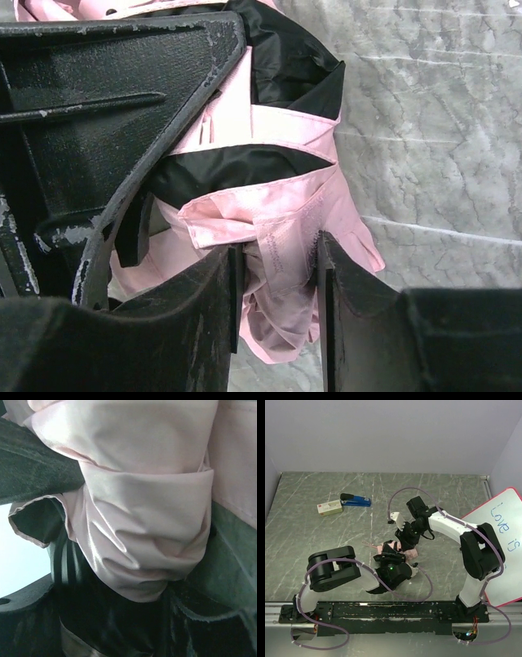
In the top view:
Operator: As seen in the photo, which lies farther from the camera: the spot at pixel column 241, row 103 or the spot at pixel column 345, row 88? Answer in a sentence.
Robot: Ranking the spot at pixel column 241, row 103 and the spot at pixel column 345, row 88 by depth, the farther comes out as the spot at pixel column 345, row 88.
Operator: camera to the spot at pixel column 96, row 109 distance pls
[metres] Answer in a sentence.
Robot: Seen from the camera, the spot at pixel column 96, row 109 lies at a depth of 0.118 m.
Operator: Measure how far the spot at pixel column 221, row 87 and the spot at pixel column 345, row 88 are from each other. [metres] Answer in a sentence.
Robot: Between the spot at pixel column 221, row 87 and the spot at pixel column 345, row 88, the distance is 0.063 m.
